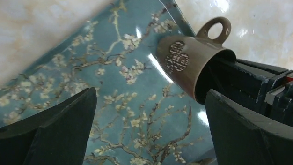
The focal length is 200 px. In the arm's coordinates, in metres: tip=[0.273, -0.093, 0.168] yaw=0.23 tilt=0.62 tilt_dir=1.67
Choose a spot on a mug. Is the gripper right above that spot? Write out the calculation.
Mug: pixel (185, 66)
Going straight down, the gripper lands at: (139, 55)
Gap right in the picture ≈ 0.047 m
Gap up in the picture ≈ 0.003 m
Picture right, in the arm's axes = (cos(yaw), sin(yaw)) = (cos(0.23), sin(0.23)) = (0.974, 0.228)
Picture up, in the arm's axes = (-sin(yaw), cos(yaw)) = (-0.228, 0.974)
Move = gap right × picture right + gap up × picture up = 0.047 × (0.974, 0.228) + 0.003 × (-0.228, 0.974) = (0.045, 0.014) m
Goal = tip + move = (0.273, -0.093) + (0.045, 0.014) = (0.318, -0.079) m
Distance to move = √(0.045² + 0.014²) = 0.047 m
Lined up (within 0.02 m)? 0.047 ≥ 0.02, so no
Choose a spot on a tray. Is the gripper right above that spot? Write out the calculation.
Tray: pixel (87, 73)
Going straight down, the gripper lands at: (139, 55)
Gap right in the picture ≈ -0.074 m
Gap up in the picture ≈ -0.024 m
Picture right, in the arm's axes = (cos(yaw), sin(yaw)) = (cos(0.23), sin(0.23)) = (0.974, 0.228)
Picture up, in the arm's axes = (-sin(yaw), cos(yaw)) = (-0.228, 0.974)
Move = gap right × picture right + gap up × picture up = -0.074 × (0.974, 0.228) + (-0.024) × (-0.228, 0.974) = (-0.067, -0.040) m
Goal = tip + move = (0.273, -0.093) + (-0.067, -0.040) = (0.206, -0.133) m
Distance to move = √((-0.067)² + (-0.040)²) = 0.078 m
Lined up (within 0.02 m)? 0.078 ≥ 0.02, so no
